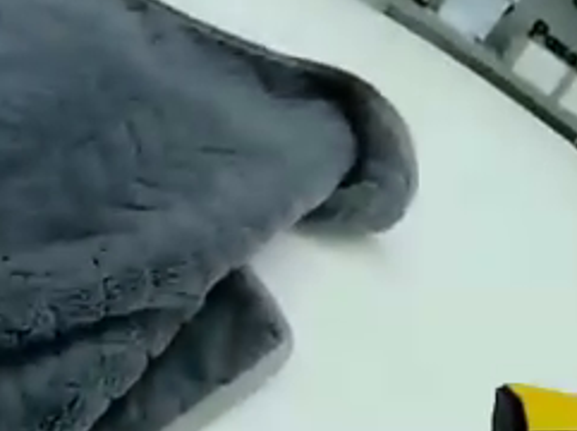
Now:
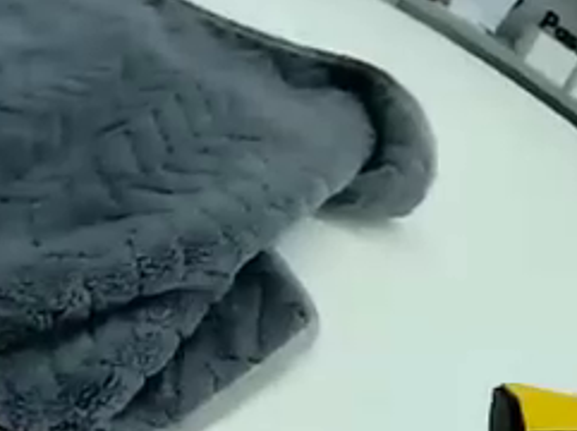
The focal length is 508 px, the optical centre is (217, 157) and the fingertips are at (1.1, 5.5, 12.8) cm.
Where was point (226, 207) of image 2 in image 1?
[197, 224]
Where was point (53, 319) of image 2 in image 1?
[19, 339]
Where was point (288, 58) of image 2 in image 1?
[270, 67]
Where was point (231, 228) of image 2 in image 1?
[200, 248]
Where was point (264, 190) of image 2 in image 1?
[237, 206]
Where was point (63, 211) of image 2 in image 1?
[33, 226]
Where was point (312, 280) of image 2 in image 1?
[287, 298]
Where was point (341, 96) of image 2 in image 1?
[323, 108]
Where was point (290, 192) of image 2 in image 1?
[265, 209]
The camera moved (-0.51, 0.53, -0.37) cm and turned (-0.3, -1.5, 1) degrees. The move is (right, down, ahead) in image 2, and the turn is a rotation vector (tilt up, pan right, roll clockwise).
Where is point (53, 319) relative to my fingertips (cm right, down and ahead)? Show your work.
Match in image 1: (19, 339)
Lens distortion: too large to triangulate
Estimated depth ~ 13.5 cm
Right of the camera ~ -4.7 cm
Down from the camera ~ 4.7 cm
Offset = (right, down, depth) - fingertips = (-4.7, 4.7, 13.5) - (1.1, 5.5, 12.8) = (-5.8, -0.8, 0.7) cm
Between the fingers? no
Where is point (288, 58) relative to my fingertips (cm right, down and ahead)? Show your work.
Match in image 1: (270, 67)
Lens distortion: small
Corrected for the turn = (270, 67) rotated by (0.3, 1.5, -1) degrees = (282, 63)
Disparity in x = 282 - 288 = -6 px, too small to triangulate
Estimated depth ~ 34.2 cm
Right of the camera ~ 4.9 cm
Down from the camera ~ -6.8 cm
Offset = (right, down, depth) - fingertips = (4.9, -6.8, 34.2) - (1.1, 5.5, 12.8) = (3.8, -12.3, 21.4) cm
Between the fingers? no
